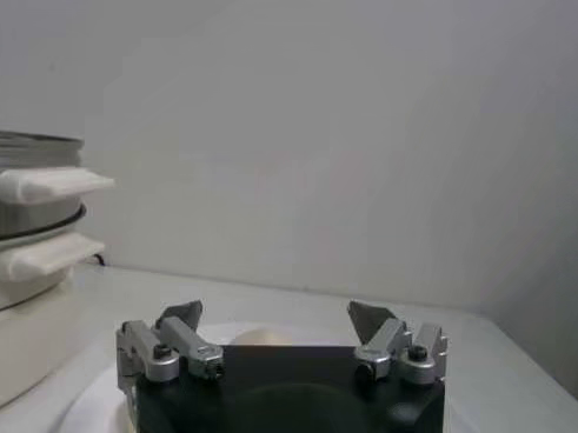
Input: Estimate how far from the lens point (327, 119) is.
Output: 594 millimeters
Input: Quick check: how far is point (15, 33) from point (339, 24)?
Output: 523 millimeters
Input: Depth of point (339, 24) from the viewer?
Output: 569 millimeters
Input: does point (301, 193) sit further than 400 millimeters away from the lens
Output: yes
Input: how far away is point (469, 207) from point (427, 320)
Output: 179 millimeters
Input: How far into the scene is point (15, 33), counting from the camera?
Output: 606 millimeters
Input: Give me the depth of point (469, 207).
Output: 603 millimeters
